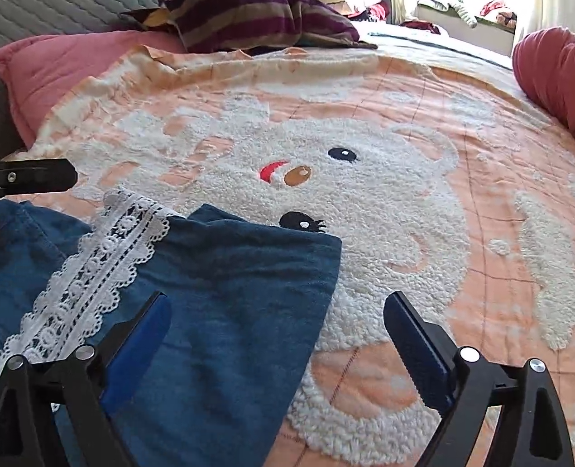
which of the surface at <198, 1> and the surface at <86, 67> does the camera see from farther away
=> the surface at <198, 1>
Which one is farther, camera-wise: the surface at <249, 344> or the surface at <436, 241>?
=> the surface at <436, 241>
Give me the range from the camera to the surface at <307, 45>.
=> 65.5 cm
